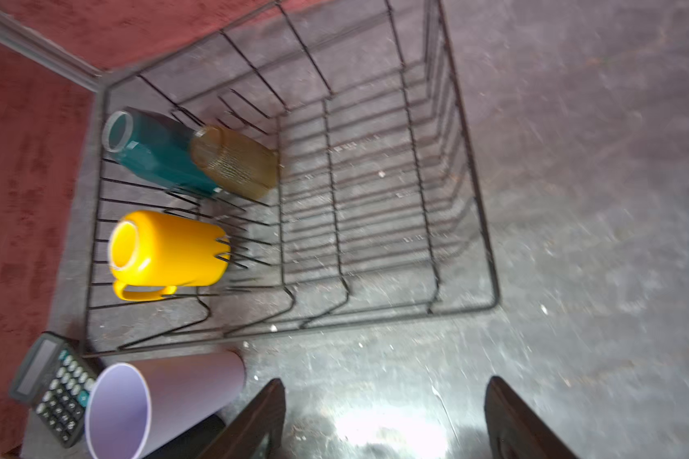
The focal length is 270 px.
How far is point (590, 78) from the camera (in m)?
0.301
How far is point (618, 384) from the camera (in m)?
0.253
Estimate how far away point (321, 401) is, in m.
0.335
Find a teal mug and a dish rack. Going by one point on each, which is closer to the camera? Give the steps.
Teal mug: at (145, 140), depth: about 30.8 cm
Dish rack: at (363, 245), depth: about 35.0 cm
Depths: 30.8 < 35.0
Closer: teal mug
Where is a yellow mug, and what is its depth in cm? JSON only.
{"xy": [164, 249], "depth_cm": 29.9}
